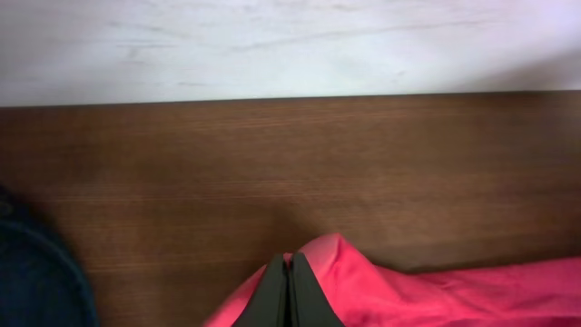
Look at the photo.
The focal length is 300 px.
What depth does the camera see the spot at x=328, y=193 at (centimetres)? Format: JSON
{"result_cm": 26.9}
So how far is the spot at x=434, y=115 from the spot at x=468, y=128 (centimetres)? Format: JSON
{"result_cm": 3.8}
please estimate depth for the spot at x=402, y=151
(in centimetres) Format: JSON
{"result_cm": 29.1}
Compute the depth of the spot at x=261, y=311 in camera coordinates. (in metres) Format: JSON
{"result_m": 0.060}
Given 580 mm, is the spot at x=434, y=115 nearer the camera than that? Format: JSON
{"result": true}
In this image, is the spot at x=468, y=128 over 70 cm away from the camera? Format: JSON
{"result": false}
